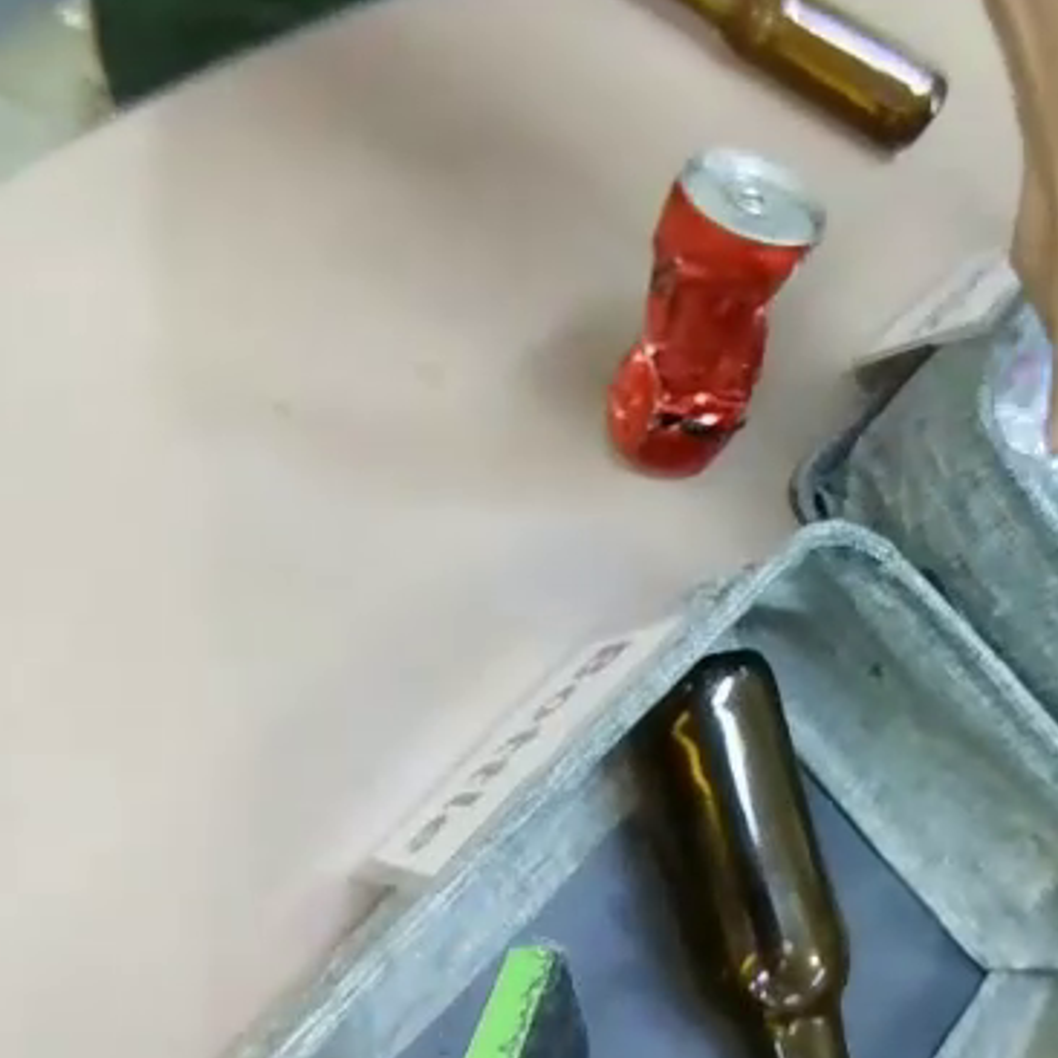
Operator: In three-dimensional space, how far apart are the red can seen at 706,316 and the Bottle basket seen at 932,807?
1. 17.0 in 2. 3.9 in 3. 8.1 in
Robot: 3
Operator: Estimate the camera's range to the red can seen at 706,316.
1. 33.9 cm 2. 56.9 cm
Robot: 1
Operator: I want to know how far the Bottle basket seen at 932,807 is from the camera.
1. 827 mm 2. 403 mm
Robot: 2
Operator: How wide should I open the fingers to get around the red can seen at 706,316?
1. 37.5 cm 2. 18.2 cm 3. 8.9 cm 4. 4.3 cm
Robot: 4
